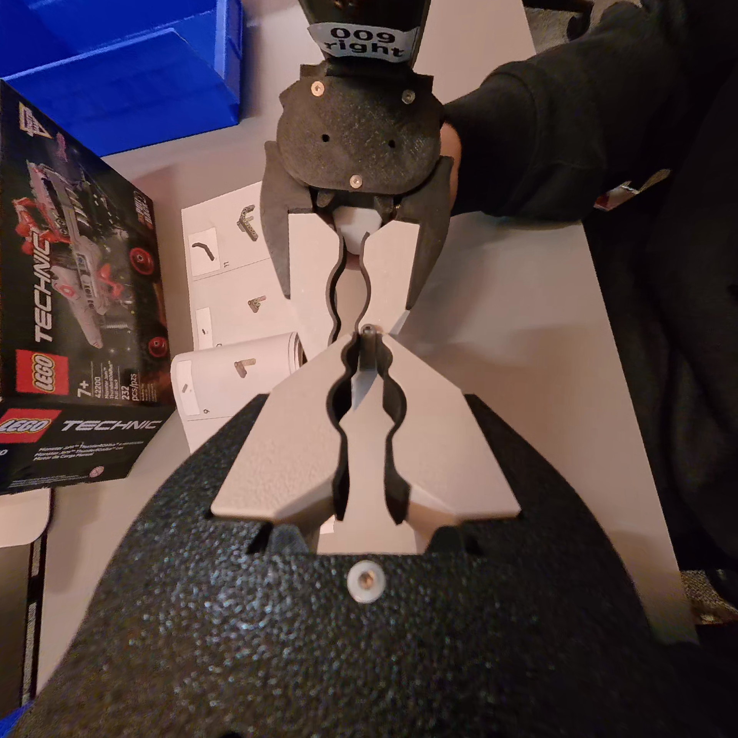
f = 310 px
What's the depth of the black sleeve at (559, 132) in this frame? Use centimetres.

approx. 22.3 cm

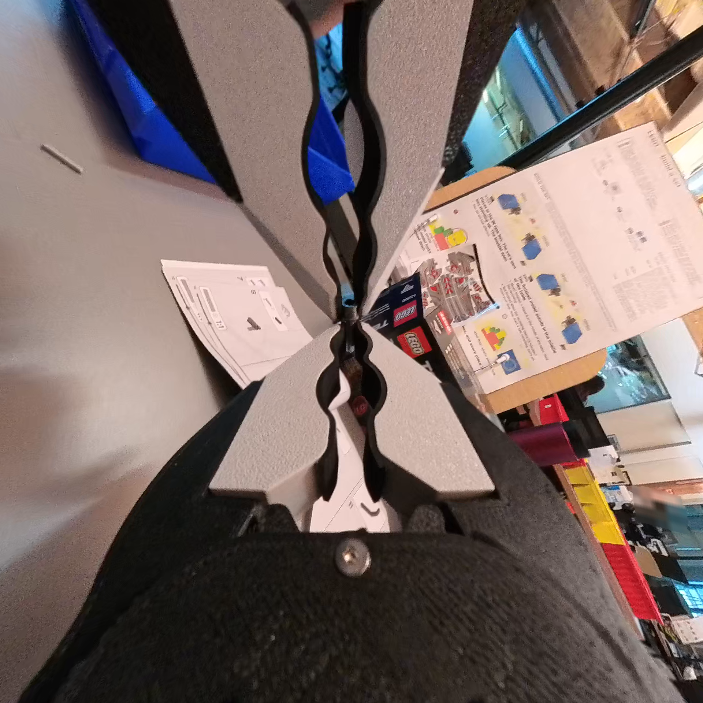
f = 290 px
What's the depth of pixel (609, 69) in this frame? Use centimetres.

approx. 426.9 cm

